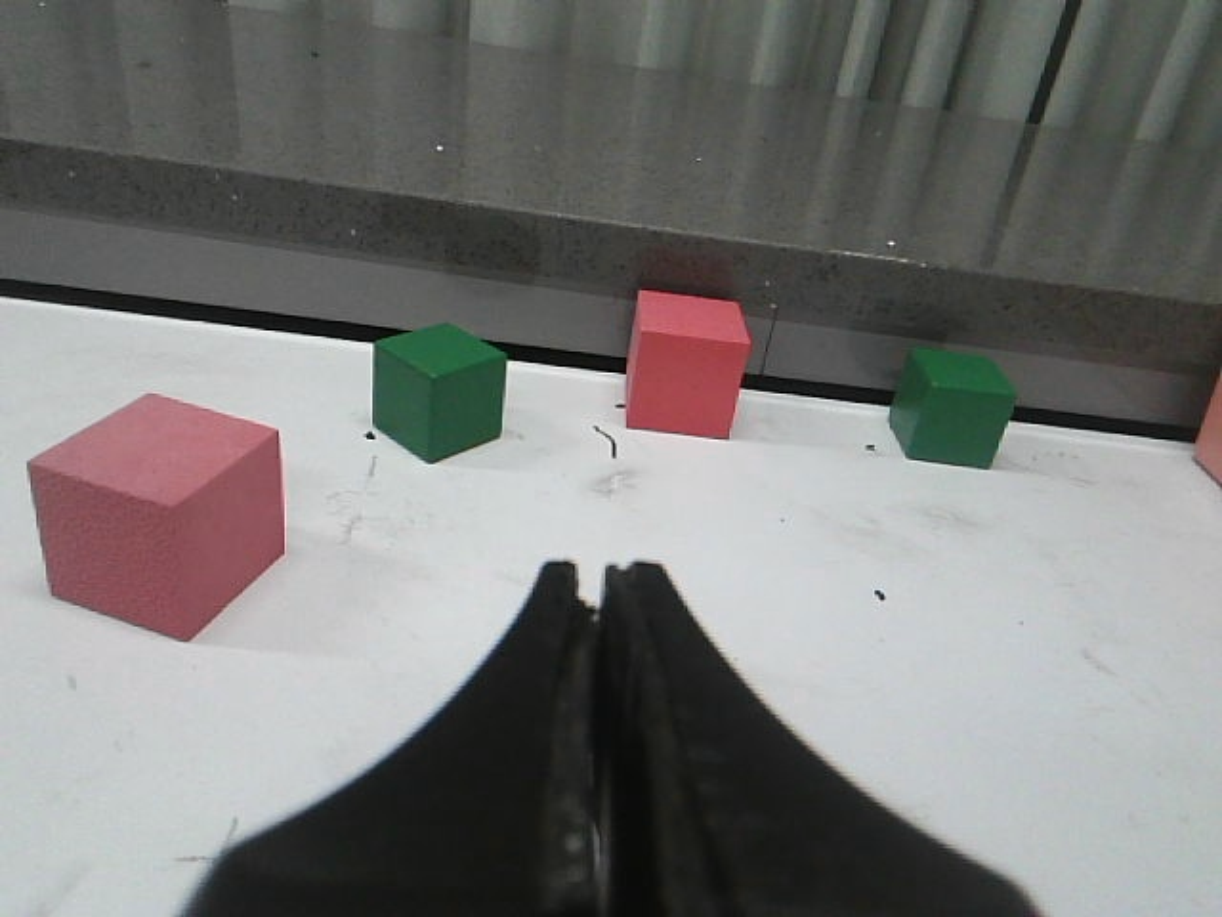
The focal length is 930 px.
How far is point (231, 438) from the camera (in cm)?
35.3
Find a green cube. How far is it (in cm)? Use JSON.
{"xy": [440, 381], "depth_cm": 44.6}
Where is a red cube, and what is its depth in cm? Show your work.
Location: (159, 501)
Opposite edges: (29, 476), (282, 550)
Size in the image = √((282 − 29)² + (550 − 476)²) = 264 px
True size ≈ 9.4 cm
Depth = focal length × true size / size in the image = 930 × 9.4 / 264 = 33.1 cm
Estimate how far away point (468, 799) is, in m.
0.07
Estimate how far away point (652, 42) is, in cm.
109.7
